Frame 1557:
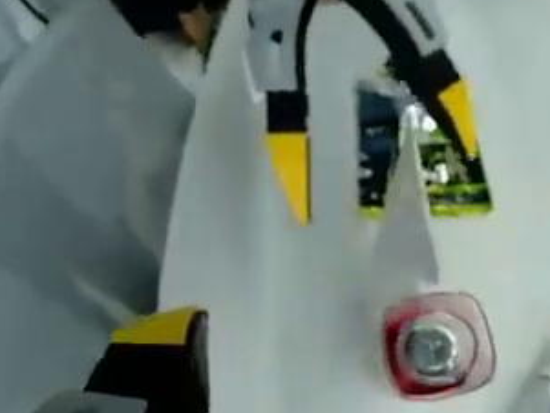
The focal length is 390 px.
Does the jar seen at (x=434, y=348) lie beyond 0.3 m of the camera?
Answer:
No
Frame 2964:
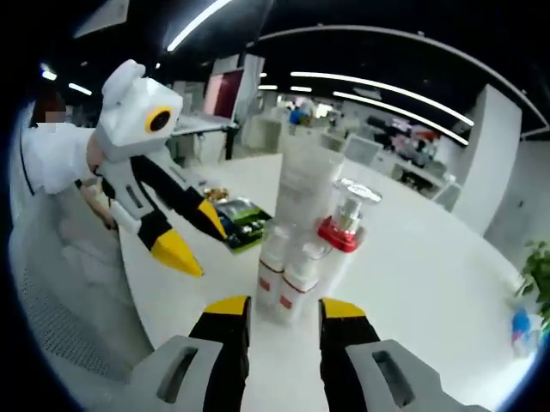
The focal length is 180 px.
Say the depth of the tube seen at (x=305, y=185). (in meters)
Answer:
Roughly 0.154 m
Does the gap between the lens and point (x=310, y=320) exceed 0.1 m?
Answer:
Yes
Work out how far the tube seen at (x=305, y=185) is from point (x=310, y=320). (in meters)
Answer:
Roughly 0.165 m
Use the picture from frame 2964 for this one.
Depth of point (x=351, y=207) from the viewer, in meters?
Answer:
Roughly 0.133 m
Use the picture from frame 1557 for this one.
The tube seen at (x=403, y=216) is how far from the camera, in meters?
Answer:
Roughly 0.141 m
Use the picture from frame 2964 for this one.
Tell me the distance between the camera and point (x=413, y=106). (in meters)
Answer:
Roughly 3.326 m
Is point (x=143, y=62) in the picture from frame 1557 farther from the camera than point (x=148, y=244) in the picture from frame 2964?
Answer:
Yes
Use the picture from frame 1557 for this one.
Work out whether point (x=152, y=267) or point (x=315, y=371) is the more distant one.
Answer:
Point (x=152, y=267)
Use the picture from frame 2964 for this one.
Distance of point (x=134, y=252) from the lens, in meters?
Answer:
Roughly 0.217 m
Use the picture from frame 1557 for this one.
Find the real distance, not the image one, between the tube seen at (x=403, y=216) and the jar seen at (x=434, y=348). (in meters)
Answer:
Roughly 0.051 m
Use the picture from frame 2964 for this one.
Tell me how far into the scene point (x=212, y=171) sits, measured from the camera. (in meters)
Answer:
Roughly 0.542 m
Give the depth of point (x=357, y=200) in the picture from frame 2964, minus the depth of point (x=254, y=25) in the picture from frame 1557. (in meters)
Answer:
-0.062 m
